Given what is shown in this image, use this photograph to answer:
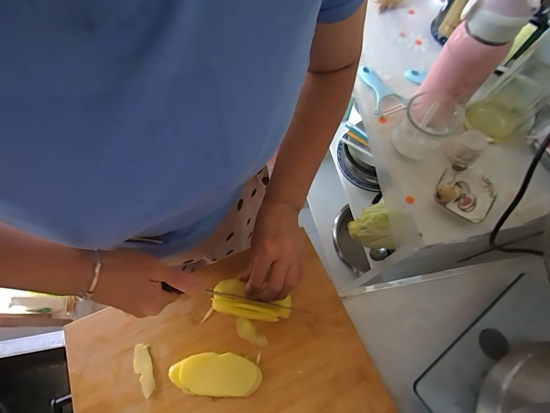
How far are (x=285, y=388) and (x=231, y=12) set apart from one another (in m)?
0.43

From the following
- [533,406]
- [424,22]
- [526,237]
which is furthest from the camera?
[424,22]

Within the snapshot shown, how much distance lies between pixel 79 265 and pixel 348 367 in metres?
0.37

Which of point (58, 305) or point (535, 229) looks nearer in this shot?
point (535, 229)

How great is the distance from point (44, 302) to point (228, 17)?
136.5 cm

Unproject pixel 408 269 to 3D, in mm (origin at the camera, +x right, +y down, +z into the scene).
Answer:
(336, 157, 700)

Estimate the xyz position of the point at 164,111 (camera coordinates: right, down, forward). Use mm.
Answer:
(-70, -60, 177)

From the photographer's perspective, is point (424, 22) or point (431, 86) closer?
point (431, 86)

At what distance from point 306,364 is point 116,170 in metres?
0.36

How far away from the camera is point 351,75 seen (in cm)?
38.8

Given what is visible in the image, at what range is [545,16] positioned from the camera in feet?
1.51

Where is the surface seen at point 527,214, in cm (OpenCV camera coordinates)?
(39.2, 1.2, 43.4)

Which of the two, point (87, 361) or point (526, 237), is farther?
point (526, 237)

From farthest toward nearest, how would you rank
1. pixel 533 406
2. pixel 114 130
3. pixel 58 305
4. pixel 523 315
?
pixel 58 305
pixel 523 315
pixel 533 406
pixel 114 130

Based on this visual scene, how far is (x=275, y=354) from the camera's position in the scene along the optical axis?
0.40 m

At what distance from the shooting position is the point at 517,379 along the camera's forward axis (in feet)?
1.10

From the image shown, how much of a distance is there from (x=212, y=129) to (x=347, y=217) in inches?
34.47

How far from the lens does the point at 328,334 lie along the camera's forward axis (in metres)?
0.41

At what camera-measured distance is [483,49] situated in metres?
0.38

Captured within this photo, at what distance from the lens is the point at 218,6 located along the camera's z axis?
0.16 metres

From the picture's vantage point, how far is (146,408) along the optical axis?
0.38 metres

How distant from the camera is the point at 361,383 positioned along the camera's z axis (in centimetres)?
39.0

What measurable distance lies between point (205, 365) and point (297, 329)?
5.38 inches
